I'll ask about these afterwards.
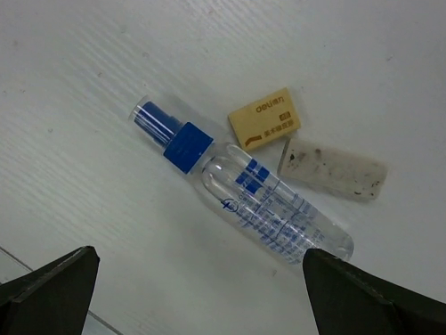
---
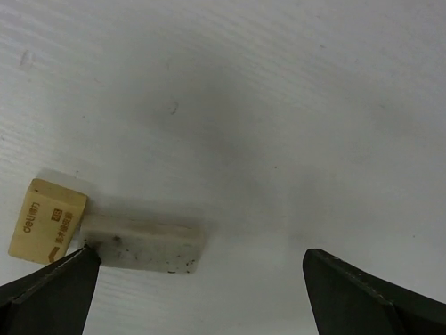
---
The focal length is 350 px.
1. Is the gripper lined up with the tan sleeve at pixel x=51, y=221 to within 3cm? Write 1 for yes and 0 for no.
0
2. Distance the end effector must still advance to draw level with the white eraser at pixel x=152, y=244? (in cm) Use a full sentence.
For the fingertips to be even with the white eraser at pixel x=152, y=244, the arm must advance 0.6cm.
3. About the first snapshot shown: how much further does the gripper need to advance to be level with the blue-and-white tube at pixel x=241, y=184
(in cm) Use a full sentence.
The approach-axis offset between the TCP and the blue-and-white tube at pixel x=241, y=184 is 4.1cm.
